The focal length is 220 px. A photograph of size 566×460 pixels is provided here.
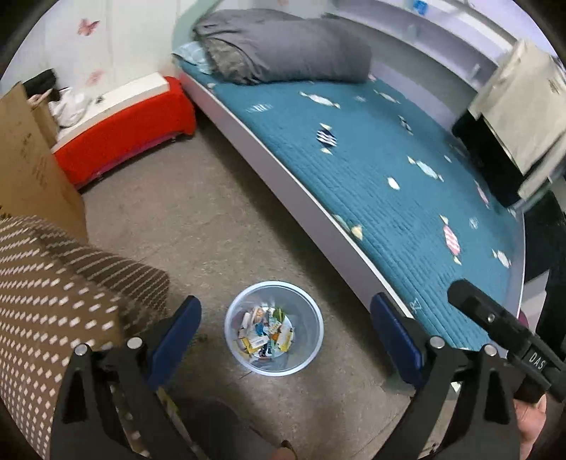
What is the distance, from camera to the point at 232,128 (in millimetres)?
701

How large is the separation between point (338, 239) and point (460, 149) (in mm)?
1119

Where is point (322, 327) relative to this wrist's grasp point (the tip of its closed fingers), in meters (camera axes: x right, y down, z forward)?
(0.099, 0.198, 0.386)

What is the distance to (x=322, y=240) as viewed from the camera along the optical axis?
1.903 ft

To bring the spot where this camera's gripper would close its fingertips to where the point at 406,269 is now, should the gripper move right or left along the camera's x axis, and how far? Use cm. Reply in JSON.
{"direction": "right", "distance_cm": 28.2}

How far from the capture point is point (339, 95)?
2.741 feet

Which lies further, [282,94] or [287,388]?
[282,94]

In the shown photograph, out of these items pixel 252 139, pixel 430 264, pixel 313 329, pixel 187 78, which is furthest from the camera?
pixel 187 78

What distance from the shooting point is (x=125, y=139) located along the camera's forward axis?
31.64 inches

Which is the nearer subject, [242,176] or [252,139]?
[252,139]

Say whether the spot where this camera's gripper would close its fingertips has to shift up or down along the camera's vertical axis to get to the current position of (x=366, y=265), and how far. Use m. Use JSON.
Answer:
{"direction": "down", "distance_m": 0.031}

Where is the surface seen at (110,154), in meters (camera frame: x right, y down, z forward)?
(-0.892, -0.421, 0.796)

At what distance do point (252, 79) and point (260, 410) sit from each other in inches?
49.62

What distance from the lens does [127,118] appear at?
0.721 meters

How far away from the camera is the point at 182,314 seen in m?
0.091

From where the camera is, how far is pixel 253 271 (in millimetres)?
831

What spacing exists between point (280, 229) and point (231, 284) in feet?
1.022

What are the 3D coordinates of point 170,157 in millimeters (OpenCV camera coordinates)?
(-627, -438, 1030)

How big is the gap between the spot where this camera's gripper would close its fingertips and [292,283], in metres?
0.722

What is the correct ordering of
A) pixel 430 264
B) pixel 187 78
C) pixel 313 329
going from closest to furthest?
pixel 430 264 < pixel 313 329 < pixel 187 78

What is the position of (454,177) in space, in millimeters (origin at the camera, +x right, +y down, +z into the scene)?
(737, -257, 708)

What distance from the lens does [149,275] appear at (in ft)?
0.999

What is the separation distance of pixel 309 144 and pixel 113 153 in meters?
0.990

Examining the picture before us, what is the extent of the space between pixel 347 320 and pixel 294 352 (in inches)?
11.24

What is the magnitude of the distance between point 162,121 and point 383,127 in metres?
1.060

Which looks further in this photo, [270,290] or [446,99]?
[446,99]

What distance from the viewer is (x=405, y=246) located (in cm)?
47.4
